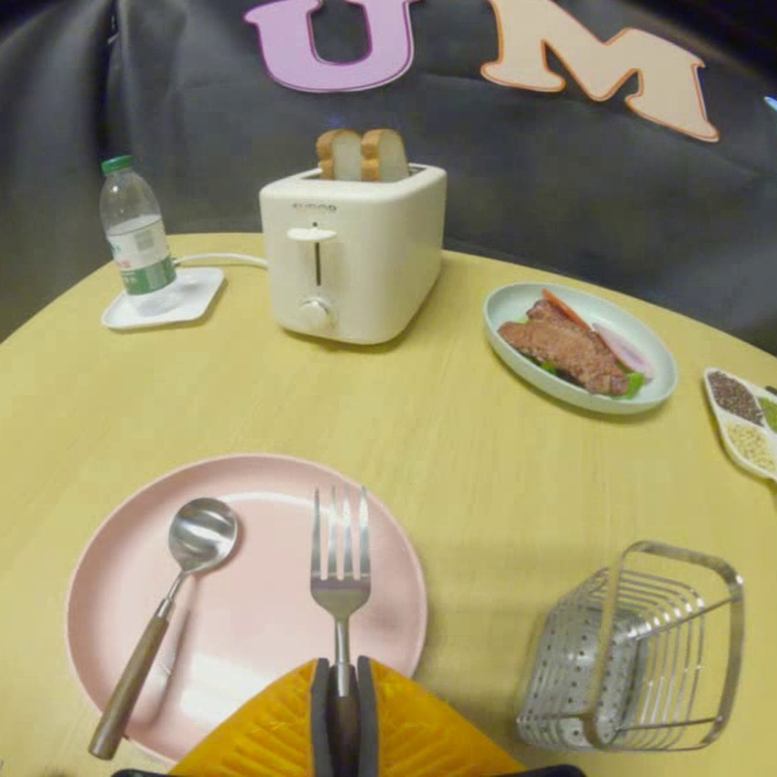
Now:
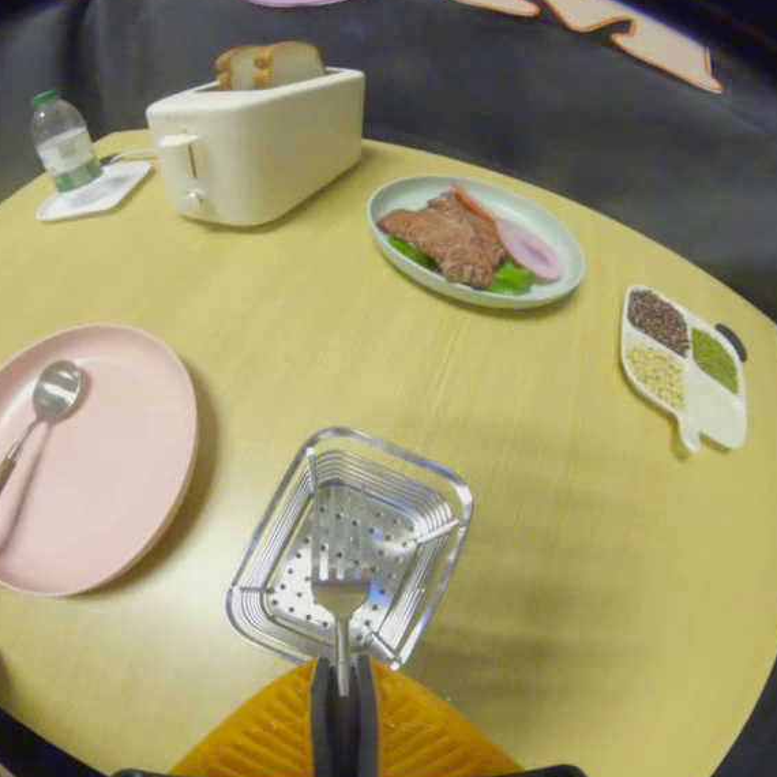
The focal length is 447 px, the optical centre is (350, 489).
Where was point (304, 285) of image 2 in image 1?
[450, 408]
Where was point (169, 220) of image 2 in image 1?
[272, 336]
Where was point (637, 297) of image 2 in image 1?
[713, 380]
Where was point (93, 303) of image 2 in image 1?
[212, 429]
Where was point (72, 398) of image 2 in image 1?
[228, 544]
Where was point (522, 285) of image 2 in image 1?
[637, 388]
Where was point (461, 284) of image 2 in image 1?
[601, 395]
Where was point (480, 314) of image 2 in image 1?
[613, 422]
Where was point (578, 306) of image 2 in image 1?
[676, 397]
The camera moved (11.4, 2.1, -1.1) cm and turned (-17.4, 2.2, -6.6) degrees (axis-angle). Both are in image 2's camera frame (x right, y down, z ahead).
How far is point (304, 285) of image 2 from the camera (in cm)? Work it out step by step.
Same point in image 1: (450, 408)
Lens distortion: too large to triangulate
Estimated depth ≈ 31.2 cm
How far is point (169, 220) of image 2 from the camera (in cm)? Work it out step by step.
Same point in image 1: (272, 336)
Lens distortion: too large to triangulate
Estimated depth ≈ 33.5 cm
